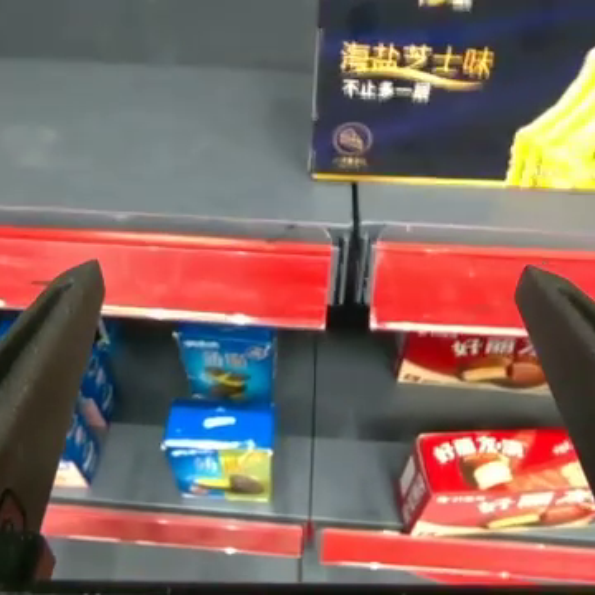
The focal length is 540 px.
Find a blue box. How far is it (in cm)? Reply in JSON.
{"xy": [217, 447], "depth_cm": 47.2}
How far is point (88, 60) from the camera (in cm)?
33.5
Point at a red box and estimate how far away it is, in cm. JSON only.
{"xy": [485, 480], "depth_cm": 46.8}
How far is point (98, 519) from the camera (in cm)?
55.5
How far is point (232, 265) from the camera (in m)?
0.244
